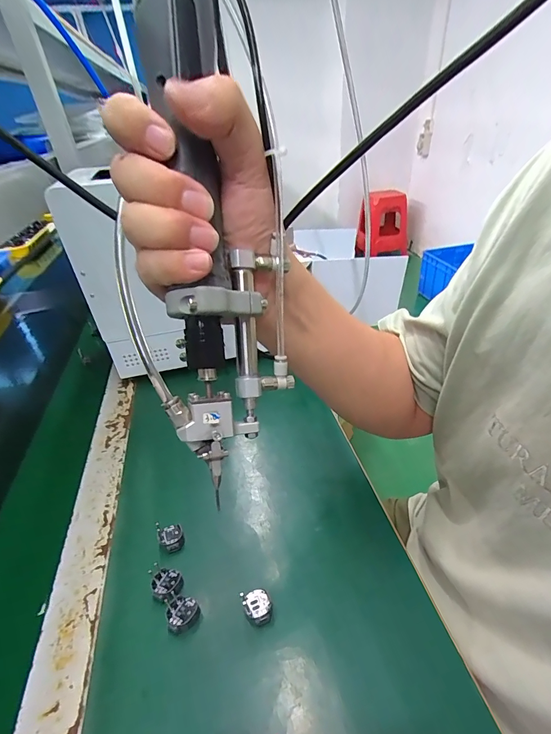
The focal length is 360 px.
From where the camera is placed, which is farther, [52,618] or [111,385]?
[111,385]

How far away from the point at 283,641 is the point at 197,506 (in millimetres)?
180

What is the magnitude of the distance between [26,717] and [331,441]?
0.395m

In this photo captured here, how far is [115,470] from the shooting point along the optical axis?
1.511ft

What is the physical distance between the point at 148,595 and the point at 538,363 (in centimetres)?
37.3

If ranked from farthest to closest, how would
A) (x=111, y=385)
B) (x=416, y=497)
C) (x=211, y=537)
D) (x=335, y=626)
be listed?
(x=111, y=385)
(x=416, y=497)
(x=211, y=537)
(x=335, y=626)

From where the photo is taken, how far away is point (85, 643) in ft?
0.926

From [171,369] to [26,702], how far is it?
0.460m

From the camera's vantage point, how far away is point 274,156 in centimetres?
21.7

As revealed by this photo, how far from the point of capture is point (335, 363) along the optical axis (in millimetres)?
314

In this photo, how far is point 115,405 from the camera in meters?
0.584

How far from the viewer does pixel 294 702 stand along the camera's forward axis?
23.2 cm

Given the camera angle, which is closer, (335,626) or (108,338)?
(335,626)

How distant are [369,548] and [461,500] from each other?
101 millimetres

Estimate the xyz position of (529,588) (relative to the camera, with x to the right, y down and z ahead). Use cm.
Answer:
(18.2, 16.0, 22.5)

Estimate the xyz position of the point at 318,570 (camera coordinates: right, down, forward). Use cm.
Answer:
(4.2, 20.1, 32.0)

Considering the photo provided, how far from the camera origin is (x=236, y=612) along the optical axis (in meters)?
0.293

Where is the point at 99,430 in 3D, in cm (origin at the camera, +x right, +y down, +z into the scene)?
(-25.1, 10.2, 53.1)

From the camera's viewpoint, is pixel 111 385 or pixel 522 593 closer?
pixel 522 593

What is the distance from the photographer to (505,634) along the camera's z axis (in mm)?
231

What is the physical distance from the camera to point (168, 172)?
0.200 meters

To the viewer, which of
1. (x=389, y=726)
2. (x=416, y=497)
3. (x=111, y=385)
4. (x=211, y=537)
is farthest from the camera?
(x=111, y=385)

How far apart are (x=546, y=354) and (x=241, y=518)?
318 millimetres
